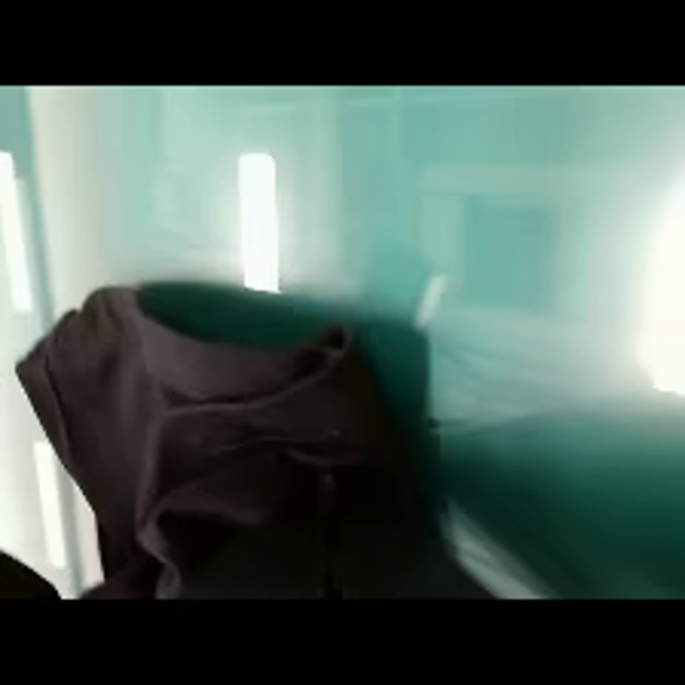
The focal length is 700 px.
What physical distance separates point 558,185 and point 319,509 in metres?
0.076

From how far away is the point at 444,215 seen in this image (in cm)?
14.2

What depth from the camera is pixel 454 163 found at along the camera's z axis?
0.454 ft

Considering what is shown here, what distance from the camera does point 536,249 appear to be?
131 mm

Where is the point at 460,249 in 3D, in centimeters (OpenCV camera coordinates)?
(3.3, -2.7, 14.2)

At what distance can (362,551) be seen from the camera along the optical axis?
0.123 m

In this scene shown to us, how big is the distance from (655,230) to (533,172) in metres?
0.024

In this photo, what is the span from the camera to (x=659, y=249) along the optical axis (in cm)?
11.7

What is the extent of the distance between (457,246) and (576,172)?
2.7 cm

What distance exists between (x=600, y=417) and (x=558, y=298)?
2.4 cm

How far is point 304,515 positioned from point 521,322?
2.22 inches

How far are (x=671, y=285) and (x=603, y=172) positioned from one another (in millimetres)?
22

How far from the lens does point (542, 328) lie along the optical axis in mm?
134

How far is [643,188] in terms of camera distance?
117mm

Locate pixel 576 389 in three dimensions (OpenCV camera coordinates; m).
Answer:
(0.053, 0.002, 0.132)

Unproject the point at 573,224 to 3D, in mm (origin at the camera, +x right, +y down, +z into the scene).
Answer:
(49, -28, 126)

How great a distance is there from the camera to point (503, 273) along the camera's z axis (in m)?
0.137

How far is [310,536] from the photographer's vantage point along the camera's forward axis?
0.129 m
